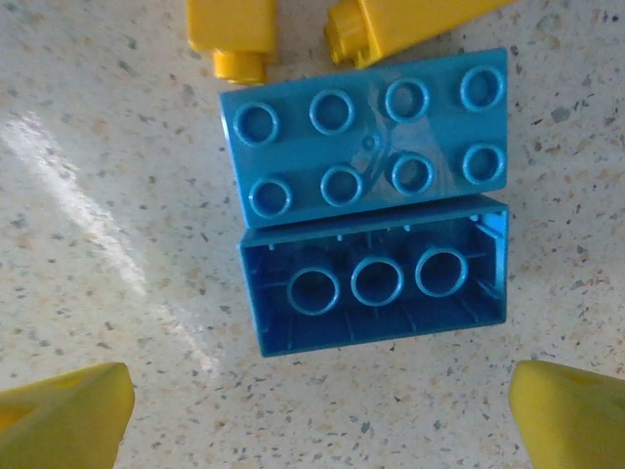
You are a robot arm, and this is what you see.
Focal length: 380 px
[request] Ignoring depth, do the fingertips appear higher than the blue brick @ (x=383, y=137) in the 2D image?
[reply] No.
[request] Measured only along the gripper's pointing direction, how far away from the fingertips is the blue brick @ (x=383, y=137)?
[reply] Close to 17 millimeters.
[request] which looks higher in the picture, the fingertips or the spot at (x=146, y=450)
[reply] The fingertips are higher in the picture.
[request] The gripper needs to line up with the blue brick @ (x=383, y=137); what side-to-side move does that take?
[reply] I'd say 14 millimeters to the right.
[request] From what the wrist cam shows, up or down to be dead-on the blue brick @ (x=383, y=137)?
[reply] Up from the camera's view.
